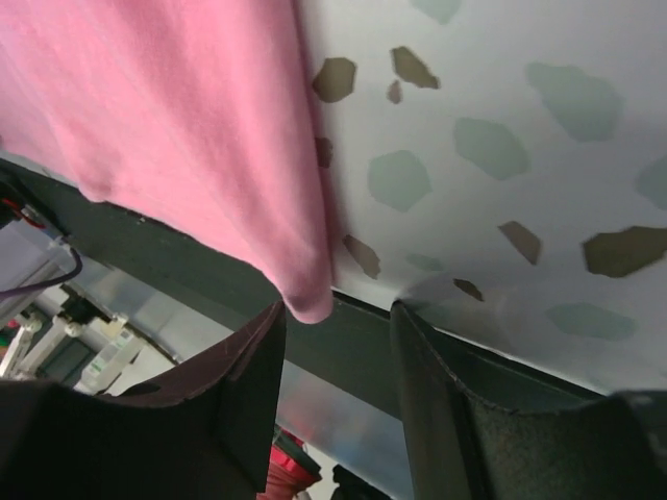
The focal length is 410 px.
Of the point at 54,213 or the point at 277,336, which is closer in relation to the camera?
the point at 277,336

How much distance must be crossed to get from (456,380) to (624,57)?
0.184 ft

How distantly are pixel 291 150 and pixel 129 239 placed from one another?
226mm

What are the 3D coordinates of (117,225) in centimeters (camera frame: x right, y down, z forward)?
(-15.2, -2.1, 27.5)

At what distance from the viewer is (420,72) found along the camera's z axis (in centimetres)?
7.4

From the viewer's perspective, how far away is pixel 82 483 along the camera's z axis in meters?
0.039

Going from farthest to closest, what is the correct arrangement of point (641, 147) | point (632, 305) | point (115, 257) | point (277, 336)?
point (115, 257), point (277, 336), point (632, 305), point (641, 147)

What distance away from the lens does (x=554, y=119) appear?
67 mm

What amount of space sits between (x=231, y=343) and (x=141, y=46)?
71mm

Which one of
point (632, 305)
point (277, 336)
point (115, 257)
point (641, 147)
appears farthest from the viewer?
point (115, 257)

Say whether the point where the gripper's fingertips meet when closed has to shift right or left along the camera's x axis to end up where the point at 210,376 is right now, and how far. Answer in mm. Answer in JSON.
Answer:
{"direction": "left", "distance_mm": 23}

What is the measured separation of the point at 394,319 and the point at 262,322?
0.163 feet

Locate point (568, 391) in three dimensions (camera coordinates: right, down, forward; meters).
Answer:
(0.070, 0.042, 0.126)

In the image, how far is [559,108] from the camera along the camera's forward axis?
6.6 centimetres

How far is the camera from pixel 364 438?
34.3 centimetres

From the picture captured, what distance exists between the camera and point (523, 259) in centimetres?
9.6

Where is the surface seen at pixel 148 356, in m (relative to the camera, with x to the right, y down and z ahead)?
(-0.397, 0.206, 0.836)

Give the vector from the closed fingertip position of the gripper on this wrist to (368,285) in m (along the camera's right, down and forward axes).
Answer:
(0.011, -0.007, 0.001)

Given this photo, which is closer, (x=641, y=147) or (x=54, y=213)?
(x=641, y=147)

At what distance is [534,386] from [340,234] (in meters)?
0.079

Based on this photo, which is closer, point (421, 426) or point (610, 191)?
point (610, 191)

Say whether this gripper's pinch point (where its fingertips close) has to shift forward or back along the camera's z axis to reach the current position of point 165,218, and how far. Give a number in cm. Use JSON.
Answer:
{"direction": "forward", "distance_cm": 3.2}

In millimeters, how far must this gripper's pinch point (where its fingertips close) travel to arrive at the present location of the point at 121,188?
112

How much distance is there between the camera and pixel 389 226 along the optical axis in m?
0.115

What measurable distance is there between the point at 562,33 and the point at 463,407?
57mm

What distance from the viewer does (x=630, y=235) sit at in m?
0.076

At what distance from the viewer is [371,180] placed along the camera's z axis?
0.105 metres
